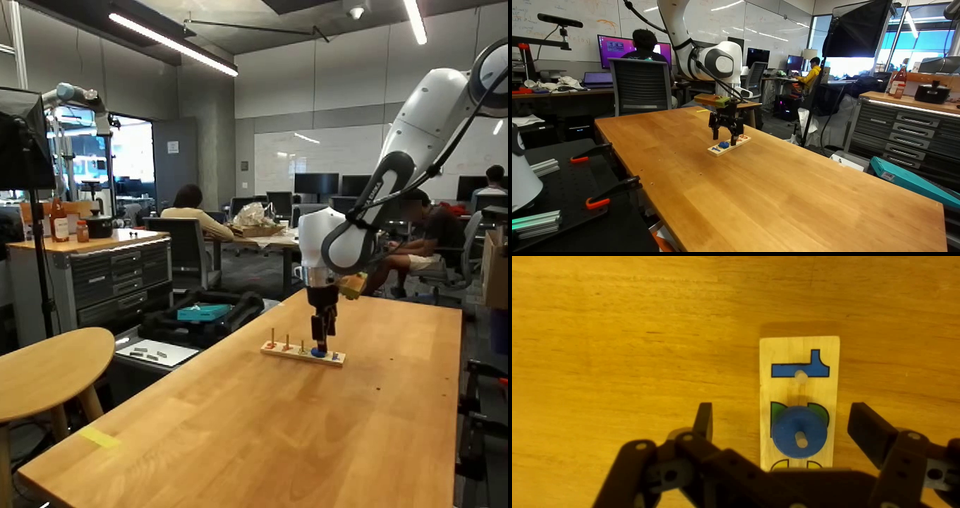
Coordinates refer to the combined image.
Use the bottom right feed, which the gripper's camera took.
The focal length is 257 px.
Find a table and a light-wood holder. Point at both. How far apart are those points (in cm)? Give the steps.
Table: pixel (634, 361), depth ≈ 19.8 cm
Light-wood holder: pixel (781, 392), depth ≈ 18.6 cm
Offset in the image plane ≈ 11.3 cm
Depth offset = 19.8 - 18.6 = 1.2 cm
Straight-line distance = √(offset in the image plane² + depth offset²) = √(11.3² + 1.2²) = 11.4 cm
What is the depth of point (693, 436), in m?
0.114
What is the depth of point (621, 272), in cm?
18.3
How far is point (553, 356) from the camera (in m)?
0.203
